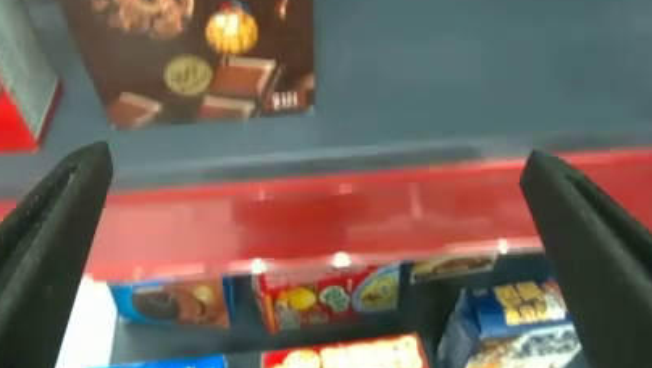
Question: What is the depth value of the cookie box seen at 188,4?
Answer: Estimated at 172 millimeters.

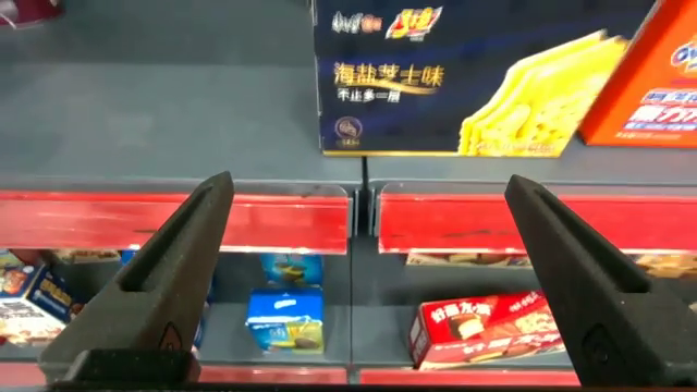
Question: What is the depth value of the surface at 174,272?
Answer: Estimated at 80 millimeters.

